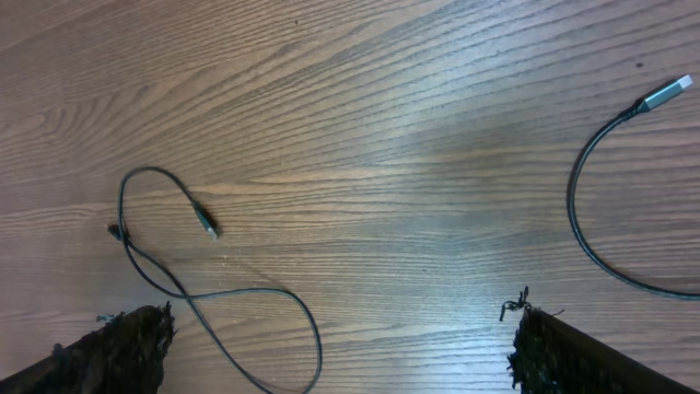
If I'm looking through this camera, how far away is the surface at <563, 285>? Roughly 293 millimetres.
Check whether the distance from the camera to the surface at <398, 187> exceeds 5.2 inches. Yep.
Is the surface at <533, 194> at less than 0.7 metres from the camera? Yep.
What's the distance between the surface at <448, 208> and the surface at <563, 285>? Roughly 112 millimetres.
